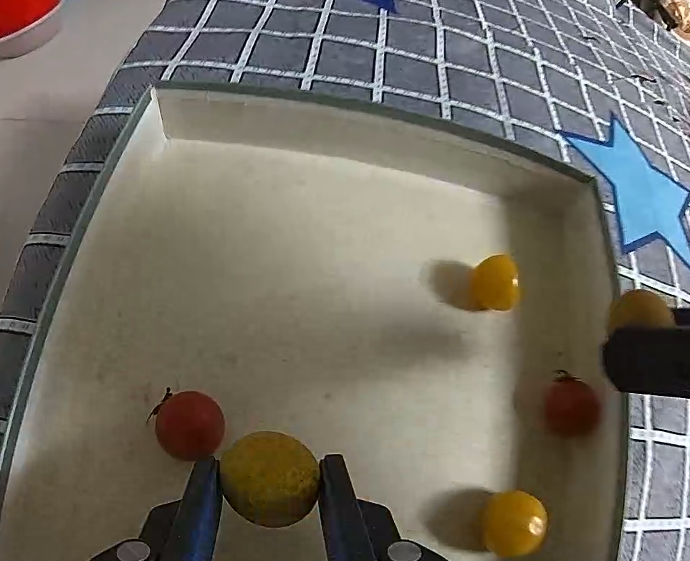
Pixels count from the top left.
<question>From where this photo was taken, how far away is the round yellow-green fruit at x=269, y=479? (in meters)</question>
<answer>0.097 m</answer>
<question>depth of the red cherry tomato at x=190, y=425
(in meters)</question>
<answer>0.119 m</answer>
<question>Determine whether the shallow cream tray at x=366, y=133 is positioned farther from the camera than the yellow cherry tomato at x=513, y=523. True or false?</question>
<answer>true</answer>
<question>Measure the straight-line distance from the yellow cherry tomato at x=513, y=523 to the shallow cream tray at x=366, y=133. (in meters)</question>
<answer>0.160 m</answer>
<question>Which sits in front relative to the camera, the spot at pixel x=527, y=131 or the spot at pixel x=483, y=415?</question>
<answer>the spot at pixel x=483, y=415</answer>
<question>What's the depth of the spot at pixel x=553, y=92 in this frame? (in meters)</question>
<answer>0.263 m</answer>
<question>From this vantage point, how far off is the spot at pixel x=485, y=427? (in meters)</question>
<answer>0.152 m</answer>
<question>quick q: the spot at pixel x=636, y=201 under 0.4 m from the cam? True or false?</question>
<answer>true</answer>
